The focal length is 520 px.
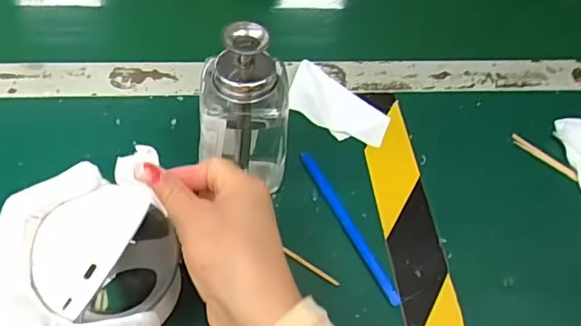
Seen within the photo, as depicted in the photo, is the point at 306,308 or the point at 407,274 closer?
the point at 306,308

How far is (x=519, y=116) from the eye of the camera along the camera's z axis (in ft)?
1.479

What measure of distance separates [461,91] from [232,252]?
30.4 centimetres

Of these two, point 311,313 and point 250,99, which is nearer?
point 311,313

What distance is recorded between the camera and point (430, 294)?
33.9cm

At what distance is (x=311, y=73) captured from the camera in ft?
1.472

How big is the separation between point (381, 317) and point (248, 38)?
0.622 ft

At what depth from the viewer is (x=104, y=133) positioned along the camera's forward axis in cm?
40.2

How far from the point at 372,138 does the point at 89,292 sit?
0.246 m

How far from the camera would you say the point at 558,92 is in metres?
0.481

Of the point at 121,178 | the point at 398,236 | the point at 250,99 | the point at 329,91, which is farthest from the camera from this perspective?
the point at 329,91

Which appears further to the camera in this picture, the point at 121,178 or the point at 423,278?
the point at 423,278

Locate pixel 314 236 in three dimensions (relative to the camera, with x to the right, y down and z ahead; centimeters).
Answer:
(1.7, 5.1, 36.1)

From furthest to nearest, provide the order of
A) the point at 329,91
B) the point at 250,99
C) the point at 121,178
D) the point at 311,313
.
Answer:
the point at 329,91, the point at 250,99, the point at 121,178, the point at 311,313

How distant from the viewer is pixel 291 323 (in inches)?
9.30

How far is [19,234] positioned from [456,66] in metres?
0.392

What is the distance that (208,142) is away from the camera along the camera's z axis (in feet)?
1.058

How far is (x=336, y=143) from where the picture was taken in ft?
1.358

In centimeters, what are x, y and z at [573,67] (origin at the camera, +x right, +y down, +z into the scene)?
(27.4, -9.3, 50.3)

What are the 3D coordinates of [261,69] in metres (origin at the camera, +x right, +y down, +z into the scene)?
(-0.018, -0.056, 0.313)

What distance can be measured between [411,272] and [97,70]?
1.002ft

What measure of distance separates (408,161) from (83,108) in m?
0.262

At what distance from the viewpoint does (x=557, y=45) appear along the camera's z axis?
2.659ft
